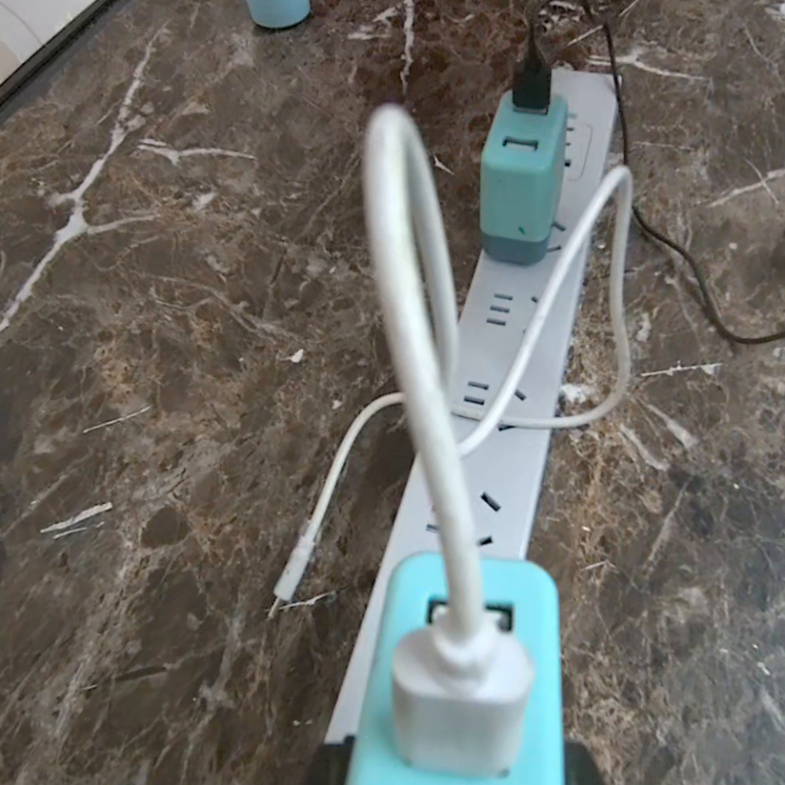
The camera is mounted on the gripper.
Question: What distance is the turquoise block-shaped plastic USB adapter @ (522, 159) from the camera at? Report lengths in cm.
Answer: about 22 cm

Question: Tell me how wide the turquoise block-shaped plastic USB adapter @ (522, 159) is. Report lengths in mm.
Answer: about 30 mm

